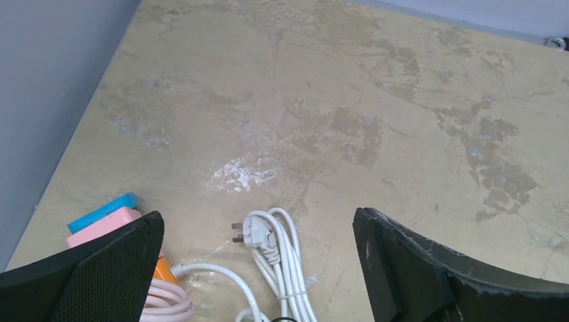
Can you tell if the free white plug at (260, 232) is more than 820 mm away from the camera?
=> Nope.
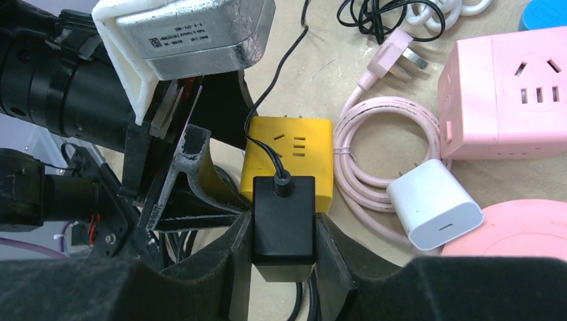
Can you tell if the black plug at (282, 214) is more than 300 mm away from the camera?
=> Nope.
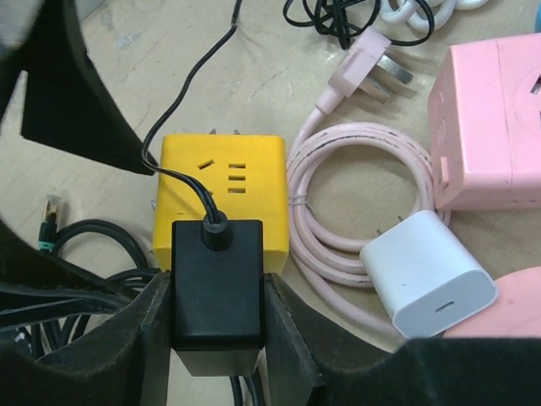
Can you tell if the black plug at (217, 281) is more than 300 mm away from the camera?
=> Nope.
